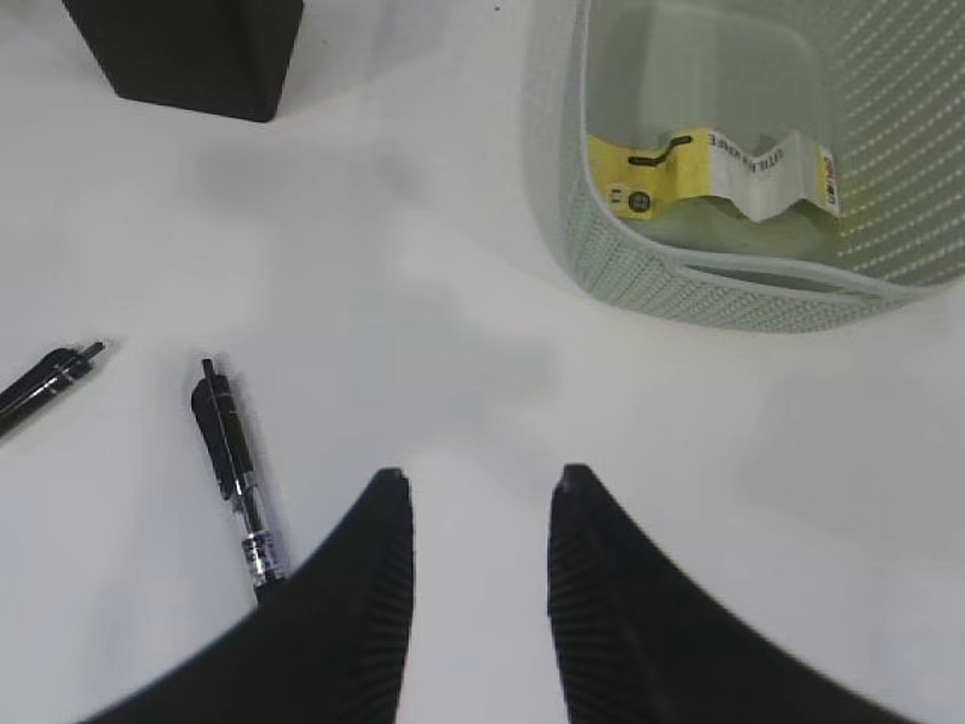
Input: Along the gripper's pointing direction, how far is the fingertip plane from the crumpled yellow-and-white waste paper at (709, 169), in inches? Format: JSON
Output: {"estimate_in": 8.9}
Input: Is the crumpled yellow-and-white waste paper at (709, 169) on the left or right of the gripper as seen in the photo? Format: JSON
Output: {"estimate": "right"}
